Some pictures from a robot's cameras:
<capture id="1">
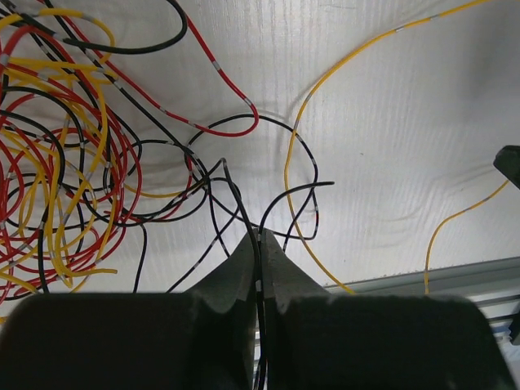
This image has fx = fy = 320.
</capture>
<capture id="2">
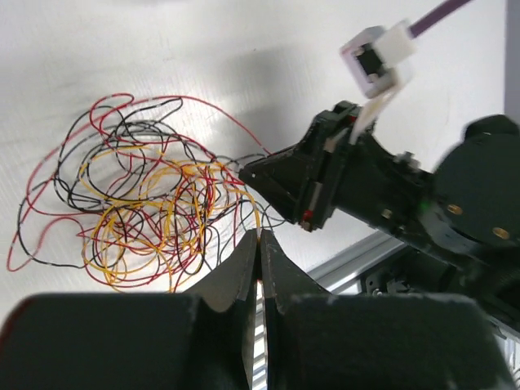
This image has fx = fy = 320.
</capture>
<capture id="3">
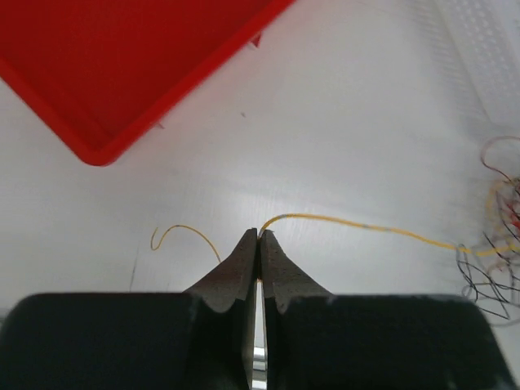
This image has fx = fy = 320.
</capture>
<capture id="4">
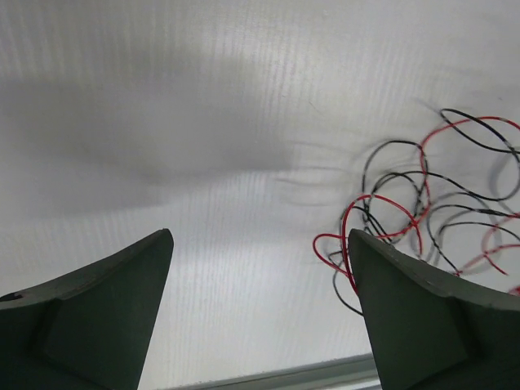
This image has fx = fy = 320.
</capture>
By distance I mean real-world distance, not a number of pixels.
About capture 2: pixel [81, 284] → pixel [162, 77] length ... 20.3 cm
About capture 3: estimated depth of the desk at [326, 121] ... 40.1 cm
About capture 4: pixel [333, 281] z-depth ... 22.6 cm
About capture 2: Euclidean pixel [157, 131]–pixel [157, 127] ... 0.4 cm
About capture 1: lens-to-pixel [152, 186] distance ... 16.0 cm
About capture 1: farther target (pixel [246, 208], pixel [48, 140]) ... pixel [246, 208]
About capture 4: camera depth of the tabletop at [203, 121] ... 15.3 cm
